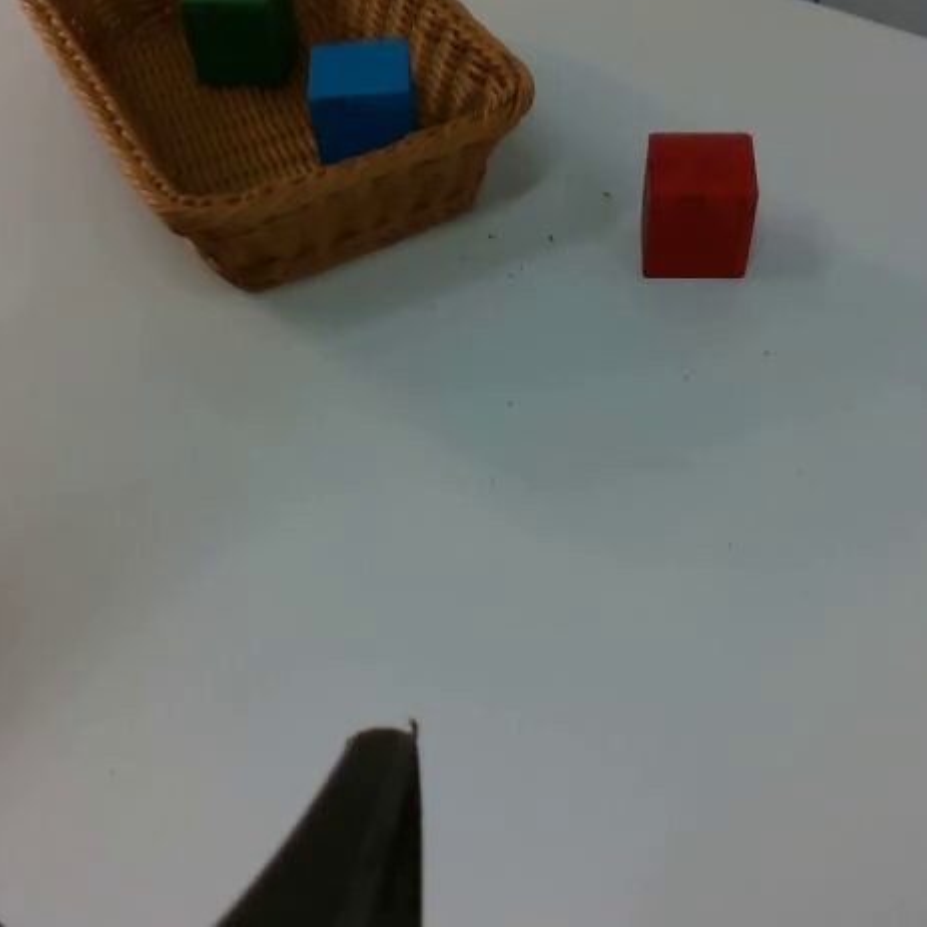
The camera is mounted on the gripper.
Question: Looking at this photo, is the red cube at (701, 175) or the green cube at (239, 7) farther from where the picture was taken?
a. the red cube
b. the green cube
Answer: b

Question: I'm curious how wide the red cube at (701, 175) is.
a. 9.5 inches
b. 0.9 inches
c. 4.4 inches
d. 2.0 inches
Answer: d

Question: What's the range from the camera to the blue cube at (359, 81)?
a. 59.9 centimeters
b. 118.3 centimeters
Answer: a

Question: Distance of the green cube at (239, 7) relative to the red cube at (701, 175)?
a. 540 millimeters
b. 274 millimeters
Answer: b

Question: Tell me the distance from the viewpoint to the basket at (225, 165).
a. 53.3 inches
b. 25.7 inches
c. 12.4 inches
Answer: b

